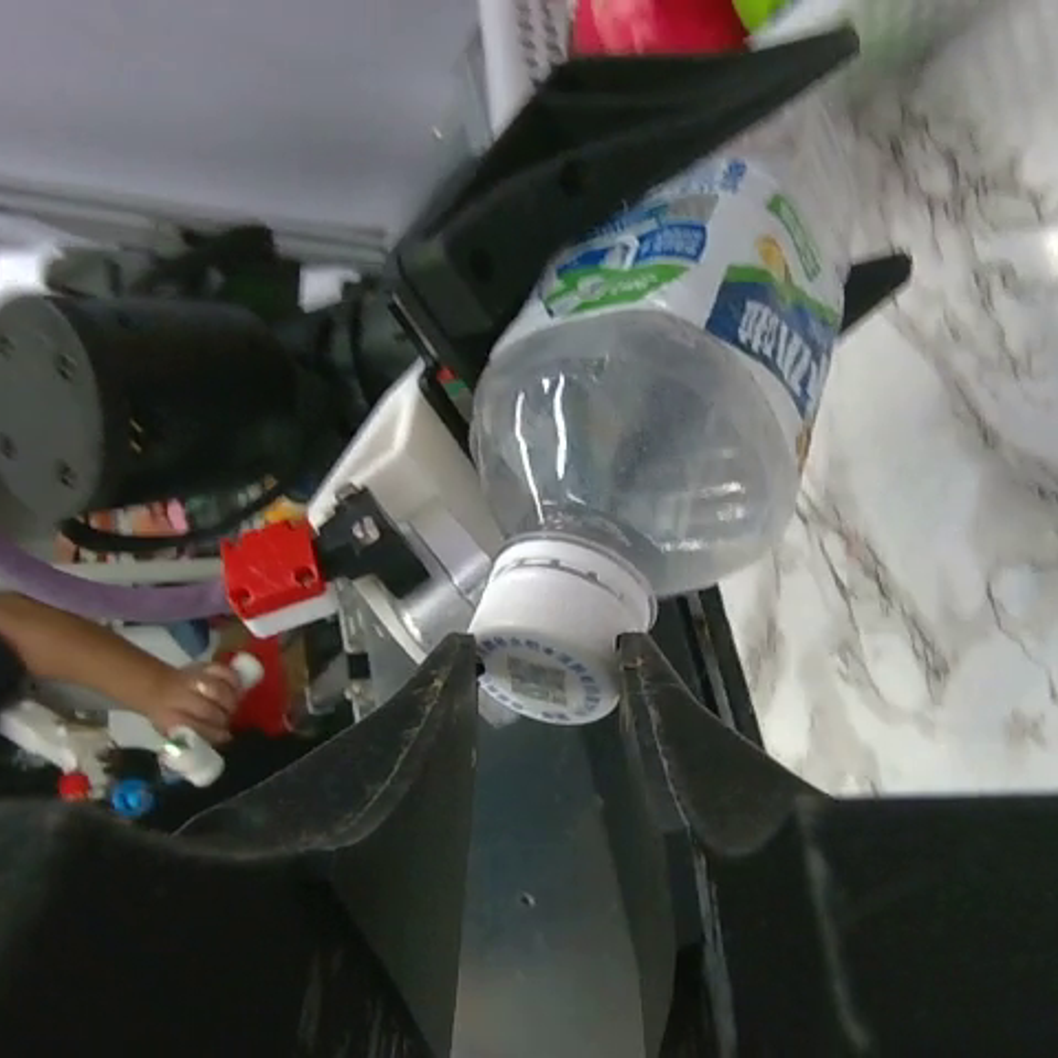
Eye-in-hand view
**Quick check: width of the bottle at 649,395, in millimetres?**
67

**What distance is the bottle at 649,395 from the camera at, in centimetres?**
17

